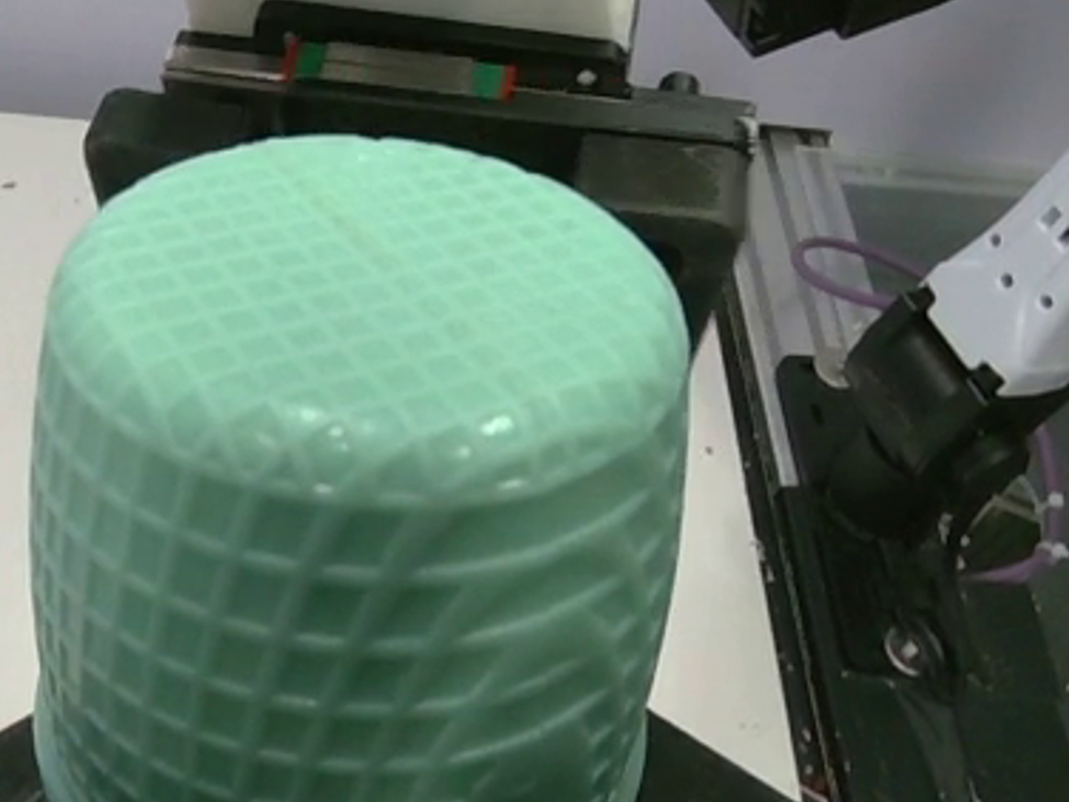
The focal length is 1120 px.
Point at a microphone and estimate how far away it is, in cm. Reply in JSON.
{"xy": [362, 428], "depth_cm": 6.2}
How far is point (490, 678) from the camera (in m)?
0.07
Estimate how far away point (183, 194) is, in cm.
8.1
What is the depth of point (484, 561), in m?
0.07
